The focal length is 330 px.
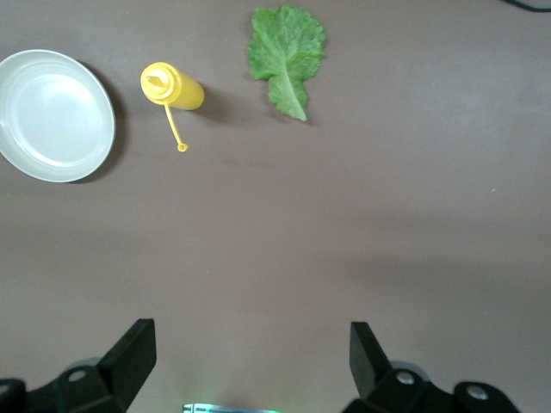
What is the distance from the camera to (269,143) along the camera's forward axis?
54.3cm

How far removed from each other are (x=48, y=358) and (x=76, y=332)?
85 millimetres

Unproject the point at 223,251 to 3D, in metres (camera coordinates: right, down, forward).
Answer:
(-0.096, 0.077, 0.588)

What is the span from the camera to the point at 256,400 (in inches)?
26.10

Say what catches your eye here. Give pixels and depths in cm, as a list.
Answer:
- yellow mustard bottle (175,87): 38.8 cm
- green lettuce leaf (287,52): 49.3 cm
- beige plate (52,114): 52.9 cm

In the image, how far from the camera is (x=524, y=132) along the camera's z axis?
0.535 m

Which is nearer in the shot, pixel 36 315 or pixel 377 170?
pixel 377 170

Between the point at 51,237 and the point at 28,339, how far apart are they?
0.220 m

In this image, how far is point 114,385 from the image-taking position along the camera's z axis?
11.3cm

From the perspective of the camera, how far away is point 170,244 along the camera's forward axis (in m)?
0.586

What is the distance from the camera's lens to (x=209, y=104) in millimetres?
530

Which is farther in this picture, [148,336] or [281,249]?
[281,249]

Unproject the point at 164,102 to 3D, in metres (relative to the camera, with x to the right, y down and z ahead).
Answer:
(-0.136, -0.125, 0.396)

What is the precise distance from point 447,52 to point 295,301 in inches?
18.94

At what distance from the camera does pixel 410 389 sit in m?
0.099

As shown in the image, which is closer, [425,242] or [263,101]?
[263,101]

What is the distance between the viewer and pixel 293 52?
49.2 centimetres

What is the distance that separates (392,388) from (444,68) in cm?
54.4
